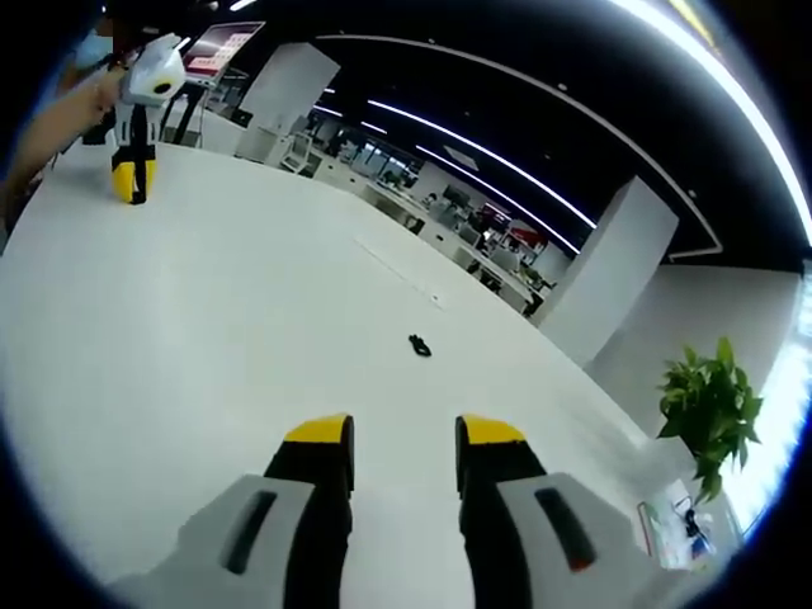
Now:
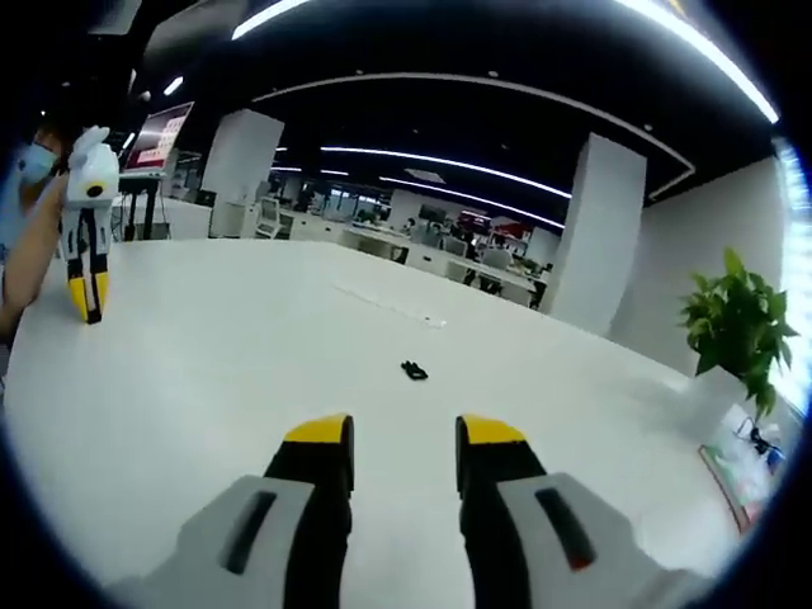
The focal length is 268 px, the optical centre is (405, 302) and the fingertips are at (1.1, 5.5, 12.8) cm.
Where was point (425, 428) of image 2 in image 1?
[425, 411]
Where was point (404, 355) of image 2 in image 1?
[411, 328]
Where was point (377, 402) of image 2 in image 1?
[380, 379]
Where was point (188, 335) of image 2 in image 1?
[209, 255]
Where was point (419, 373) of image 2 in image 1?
[424, 350]
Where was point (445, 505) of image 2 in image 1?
[443, 504]
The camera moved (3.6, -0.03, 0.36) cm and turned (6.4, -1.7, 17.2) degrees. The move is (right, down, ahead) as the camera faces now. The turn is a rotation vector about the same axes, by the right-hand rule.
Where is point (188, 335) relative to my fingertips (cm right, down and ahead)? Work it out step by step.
Match in image 1: (209, 255)
Lens distortion: too large to triangulate
Estimated depth ≈ 21.3 cm
Right of the camera ≈ -22.9 cm
Down from the camera ≈ 3.5 cm
Offset = (right, down, depth) − fingertips = (-22.9, 3.5, 21.3) − (1.1, 5.5, 12.8) = (-24.0, -2.0, 8.5) cm
Between the fingers? no
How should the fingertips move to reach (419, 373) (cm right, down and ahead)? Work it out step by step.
Match in image 1: (424, 350)
Lens distortion: small
Without the rotation = (424, 350) rotated by (-6.4, 1.7, -17.2) degrees = (451, 372)
Disparity in x = 451 − 419 = 32 px
Pixels from centre = 451 − 405 = 46 px
Depth = (focal length × move right − pixels from centre × move ahead) ÷ disparity = (268 × 3.6 − 46 × 0.36) ÷ 32 = (964.8 − 16.56) ÷ 32 = 948.24 ÷ 32 = 29.6 cm
Right of the camera ≈ 1.6 cm
Down from the camera ≈ 8.1 cm
Offset = (right, down, depth) − fingertips = (1.6, 8.1, 29.6) − (1.1, 5.5, 12.8) = (0.5, 2.6, 16.8) cm
Between the fingers? no
